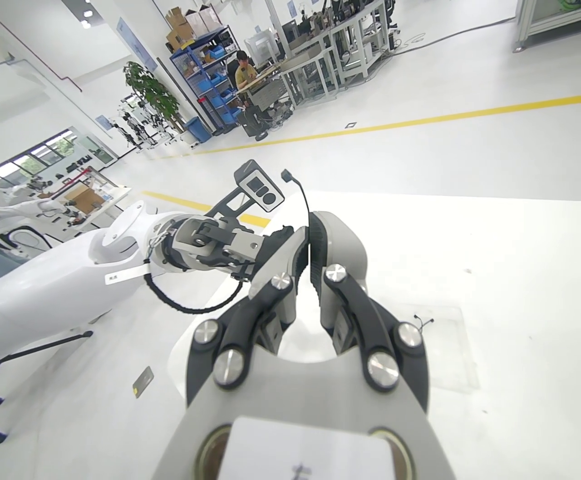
From the surface at <291, 328>, how far is the surface at <89, 102>? Report lengths in centimeters.
747.1 centimeters

What depth does the camera see the surface at <463, 192> at? Report lengths in centimeters.
124.7 centimeters

Between the surface at <214, 198> and the surface at <328, 327>, how far is it? Report lengths in centimeters.
284.0 centimeters

Tell me the distance between the surface at <489, 225> and the surface at <420, 289>. Report lengths in centimeters.
17.8 centimeters

